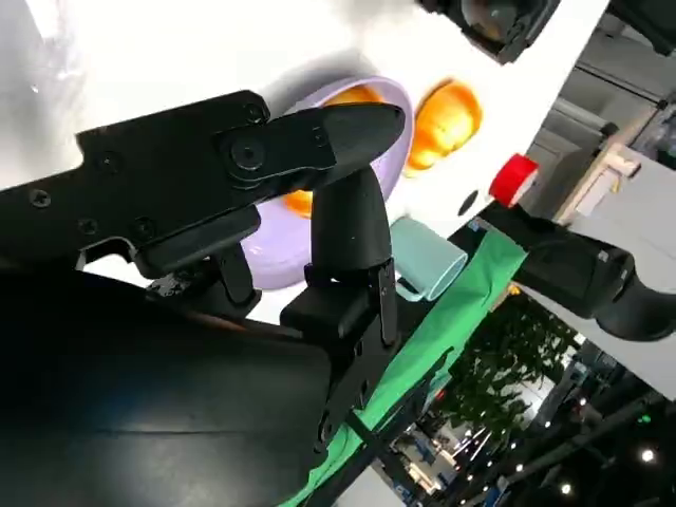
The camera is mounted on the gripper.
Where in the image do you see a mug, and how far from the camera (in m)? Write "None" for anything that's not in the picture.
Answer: <424, 263>, 0.52 metres
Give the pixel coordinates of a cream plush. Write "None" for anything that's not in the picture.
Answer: None
